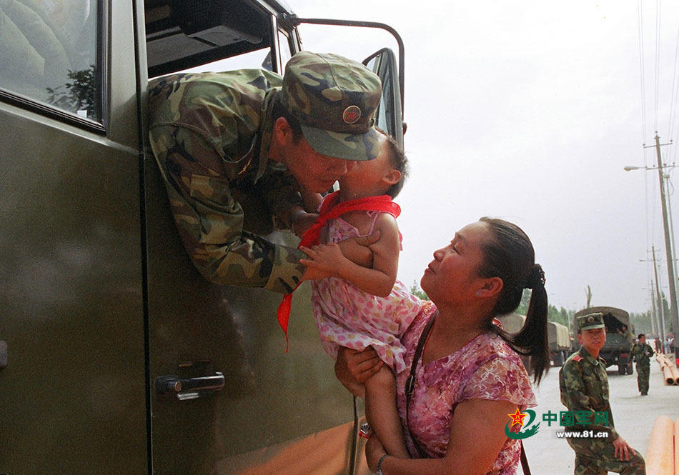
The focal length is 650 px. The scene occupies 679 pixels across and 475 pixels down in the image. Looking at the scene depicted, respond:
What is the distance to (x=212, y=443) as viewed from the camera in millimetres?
1583

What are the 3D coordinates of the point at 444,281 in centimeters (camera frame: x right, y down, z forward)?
(29, 12, 181)

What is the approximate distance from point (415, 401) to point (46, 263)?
1.00 meters

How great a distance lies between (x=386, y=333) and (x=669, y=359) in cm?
3051

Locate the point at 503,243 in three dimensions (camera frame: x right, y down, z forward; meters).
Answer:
(0.46, 0.02, 1.83)

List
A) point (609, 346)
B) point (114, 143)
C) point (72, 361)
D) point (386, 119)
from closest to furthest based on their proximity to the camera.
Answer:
point (72, 361), point (114, 143), point (386, 119), point (609, 346)

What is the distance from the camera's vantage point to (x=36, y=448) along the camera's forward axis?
1.15m

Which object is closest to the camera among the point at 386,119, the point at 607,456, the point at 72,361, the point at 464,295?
the point at 72,361

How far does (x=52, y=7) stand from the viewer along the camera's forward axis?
4.82 ft

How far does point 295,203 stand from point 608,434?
11.5 ft

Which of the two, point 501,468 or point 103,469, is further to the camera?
point 501,468

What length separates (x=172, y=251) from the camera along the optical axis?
1558mm

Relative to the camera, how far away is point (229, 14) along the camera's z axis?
2518 millimetres

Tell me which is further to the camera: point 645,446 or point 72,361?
point 645,446

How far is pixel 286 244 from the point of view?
2086mm

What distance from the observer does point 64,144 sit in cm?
131

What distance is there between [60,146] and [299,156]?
692 millimetres

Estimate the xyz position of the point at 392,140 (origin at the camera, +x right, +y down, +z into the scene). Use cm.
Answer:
(17, -32, 212)

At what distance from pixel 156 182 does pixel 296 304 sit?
0.69 meters

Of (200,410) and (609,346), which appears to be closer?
(200,410)

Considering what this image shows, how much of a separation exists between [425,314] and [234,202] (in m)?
0.76

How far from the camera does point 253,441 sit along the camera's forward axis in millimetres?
1728

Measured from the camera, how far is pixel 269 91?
1837 mm
